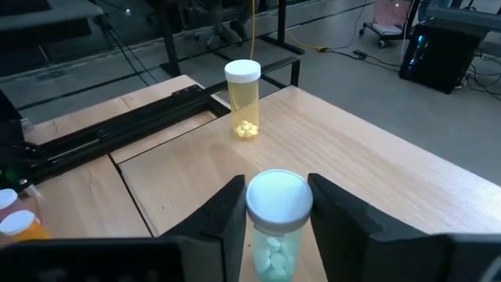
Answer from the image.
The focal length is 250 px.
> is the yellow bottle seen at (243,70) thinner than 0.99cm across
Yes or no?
No.
